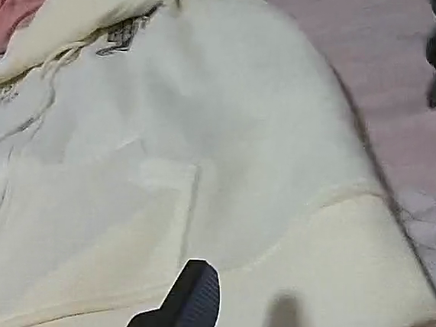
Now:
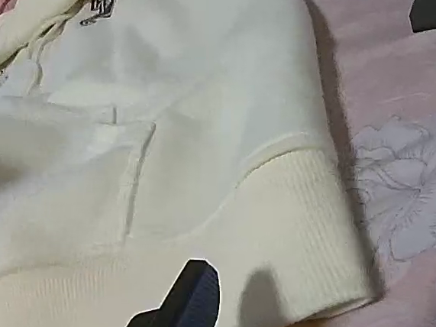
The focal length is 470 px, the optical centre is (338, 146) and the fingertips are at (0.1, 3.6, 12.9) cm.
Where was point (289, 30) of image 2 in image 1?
[323, 90]
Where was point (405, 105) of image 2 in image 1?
[423, 174]
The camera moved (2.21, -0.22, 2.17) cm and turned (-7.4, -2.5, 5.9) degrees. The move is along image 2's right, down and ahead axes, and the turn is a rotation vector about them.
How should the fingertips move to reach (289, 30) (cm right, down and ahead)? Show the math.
Same point in image 1: (323, 90)
Lens distortion: small
Without the rotation = (323, 90) rotated by (7.4, 2.5, -5.9) degrees = (334, 28)
Disparity in x = 334 − 289 = 45 px
Pixels from centre = 334 − 338 = -4 px
Depth = (focal length × move right − pixels from centre × move ahead) ÷ disparity = (470 × 2.21 − (-4) × 2.17) ÷ 45 = (1038.7 − (-8.68)) ÷ 45 = 1047.38 ÷ 45 = 23.3 cm
Right of the camera ≈ -2.5 cm
Down from the camera ≈ -5.9 cm
From the fingertips = (right, down, depth) − fingertips = (-2.5, -5.9, 23.3) − (0.1, 3.6, 12.9) = (-2.6, -9.5, 10.4) cm
Between the fingers? no
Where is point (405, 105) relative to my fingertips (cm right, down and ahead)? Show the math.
Same point in image 1: (423, 174)
Lens distortion: small
Without the rotation = (423, 174) rotated by (7.4, 2.5, -5.9) degrees = (444, 103)
Disparity in x = 444 − 405 = 39 px
Pixels from centre = 444 − 338 = 106 px
Depth = (focal length × move right − pixels from centre × move ahead) ÷ disparity = (470 × 2.21 − 106 × 2.17) ÷ 39 = (1038.7 − 230.02) ÷ 39 = 808.68 ÷ 39 = 20.7 cm
Right of the camera = (x − centre x) × depth ÷ focal length = (405 − 338) × 20.7 ÷ 470 = 3.0 cm
Down from the camera = (y − centre y) × depth ÷ focal length = (105 − 146) × 20.7 ÷ 470 = -1.8 cm
From the fingertips = (right, down, depth) − fingertips = (3.0, -1.8, 20.7) − (0.1, 3.6, 12.9) = (2.9, -5.4, 7.8) cm
Between the fingers? no
